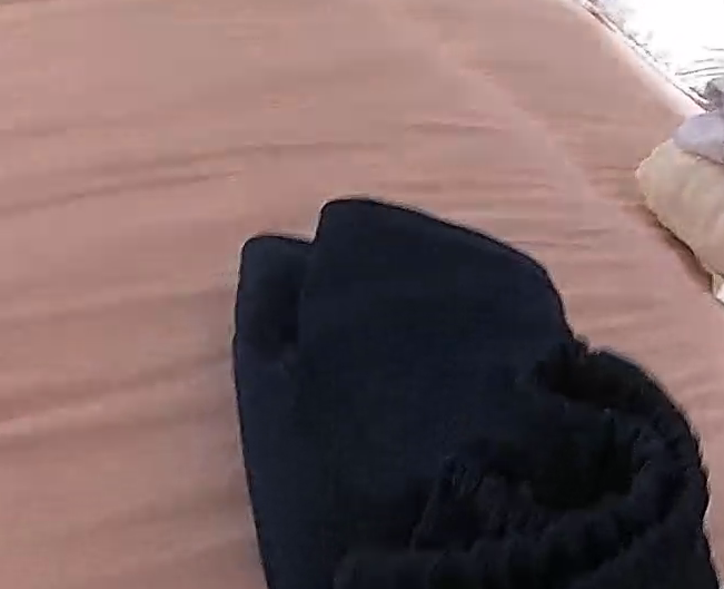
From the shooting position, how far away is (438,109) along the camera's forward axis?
1.195ft

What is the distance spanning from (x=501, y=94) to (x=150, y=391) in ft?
0.958

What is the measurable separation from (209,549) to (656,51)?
58.1 centimetres

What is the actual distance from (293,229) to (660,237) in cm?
20.5

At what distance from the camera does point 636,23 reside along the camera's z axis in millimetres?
587

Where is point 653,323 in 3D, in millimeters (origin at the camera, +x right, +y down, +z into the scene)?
(133, 8, 299)

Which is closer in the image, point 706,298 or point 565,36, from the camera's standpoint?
point 706,298

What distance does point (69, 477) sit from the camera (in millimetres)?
177

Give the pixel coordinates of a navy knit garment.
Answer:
[419, 450]

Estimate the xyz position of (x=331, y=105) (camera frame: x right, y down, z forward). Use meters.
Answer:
(-0.016, -0.095, 0.337)

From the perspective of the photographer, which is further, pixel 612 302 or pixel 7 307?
pixel 612 302

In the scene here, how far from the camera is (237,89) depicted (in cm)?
32.7

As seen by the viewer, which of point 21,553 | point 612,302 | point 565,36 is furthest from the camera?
point 565,36

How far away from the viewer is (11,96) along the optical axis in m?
0.294

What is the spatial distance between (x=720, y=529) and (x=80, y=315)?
9.59 inches

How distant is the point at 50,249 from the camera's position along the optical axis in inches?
9.13

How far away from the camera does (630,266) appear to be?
12.75 inches

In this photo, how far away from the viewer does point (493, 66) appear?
430mm
